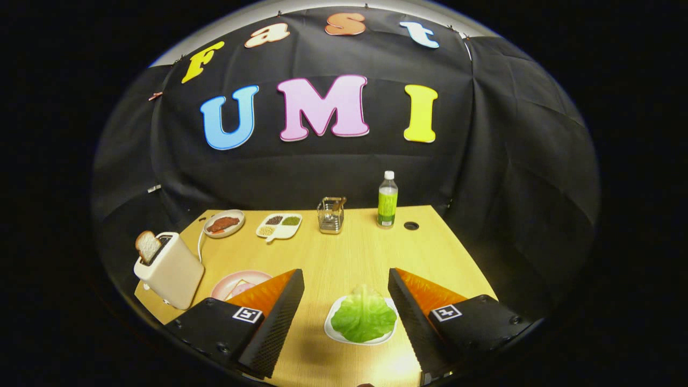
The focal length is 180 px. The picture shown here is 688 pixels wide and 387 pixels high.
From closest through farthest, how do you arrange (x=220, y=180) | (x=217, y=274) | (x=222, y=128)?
(x=217, y=274), (x=222, y=128), (x=220, y=180)

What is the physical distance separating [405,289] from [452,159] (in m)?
0.860

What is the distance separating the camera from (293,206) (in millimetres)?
802

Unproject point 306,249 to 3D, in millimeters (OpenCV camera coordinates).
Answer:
(-128, 169, 507)

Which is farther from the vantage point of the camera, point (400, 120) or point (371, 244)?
point (400, 120)

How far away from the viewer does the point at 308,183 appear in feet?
2.481

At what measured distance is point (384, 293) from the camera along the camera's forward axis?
13.23 inches

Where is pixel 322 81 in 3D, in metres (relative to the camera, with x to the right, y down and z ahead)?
(-0.107, -0.550, 0.547)

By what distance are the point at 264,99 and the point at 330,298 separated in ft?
2.718

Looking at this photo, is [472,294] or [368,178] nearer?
[472,294]

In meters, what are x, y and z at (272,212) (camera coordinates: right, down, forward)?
(-0.348, 0.062, 0.749)

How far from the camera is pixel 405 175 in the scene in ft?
2.525

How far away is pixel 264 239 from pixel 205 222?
1.395ft

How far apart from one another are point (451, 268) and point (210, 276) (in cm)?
69.0

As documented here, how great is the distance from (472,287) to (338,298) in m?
0.322

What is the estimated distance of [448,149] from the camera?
2.370 ft

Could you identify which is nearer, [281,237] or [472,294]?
[472,294]

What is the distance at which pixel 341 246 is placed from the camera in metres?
0.513

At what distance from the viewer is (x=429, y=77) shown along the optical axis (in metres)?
0.541

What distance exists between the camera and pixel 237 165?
688mm

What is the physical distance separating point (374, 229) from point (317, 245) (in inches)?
7.81

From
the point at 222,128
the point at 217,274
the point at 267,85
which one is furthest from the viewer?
the point at 222,128

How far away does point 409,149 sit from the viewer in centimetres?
71.3
